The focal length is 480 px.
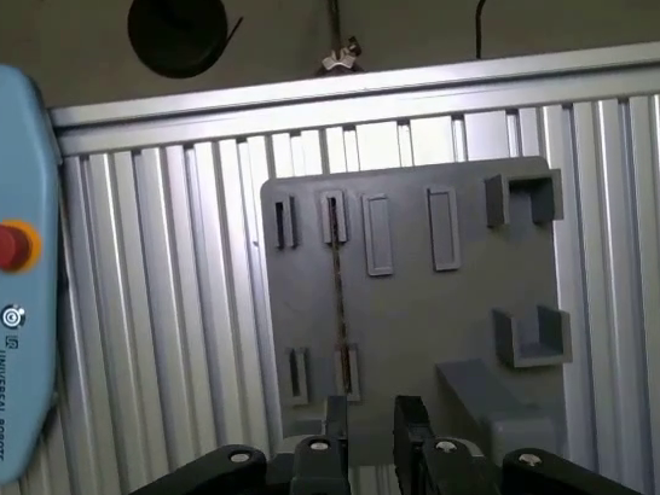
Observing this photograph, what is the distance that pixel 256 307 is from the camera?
35.5 cm

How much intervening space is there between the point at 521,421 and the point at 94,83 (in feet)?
4.16

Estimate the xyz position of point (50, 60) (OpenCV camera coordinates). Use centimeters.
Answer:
(-68.9, -45.9, 118.5)

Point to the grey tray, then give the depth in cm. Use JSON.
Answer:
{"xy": [404, 321], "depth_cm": 34.3}

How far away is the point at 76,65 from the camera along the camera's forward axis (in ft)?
3.87

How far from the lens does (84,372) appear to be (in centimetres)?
36.1

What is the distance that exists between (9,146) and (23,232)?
2.35 inches

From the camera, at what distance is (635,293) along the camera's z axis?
1.129ft

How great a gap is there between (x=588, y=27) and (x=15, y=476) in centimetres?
132.4

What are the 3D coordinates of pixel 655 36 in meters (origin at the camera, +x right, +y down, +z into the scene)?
(0.755, -0.489, 1.112)

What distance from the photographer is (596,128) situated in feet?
1.13

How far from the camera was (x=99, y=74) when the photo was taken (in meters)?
1.18

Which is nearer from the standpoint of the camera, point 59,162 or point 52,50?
point 59,162

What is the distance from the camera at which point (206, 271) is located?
0.36 meters

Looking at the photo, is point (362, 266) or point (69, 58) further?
point (69, 58)

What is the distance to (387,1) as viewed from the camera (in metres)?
1.14

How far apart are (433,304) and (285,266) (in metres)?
0.11
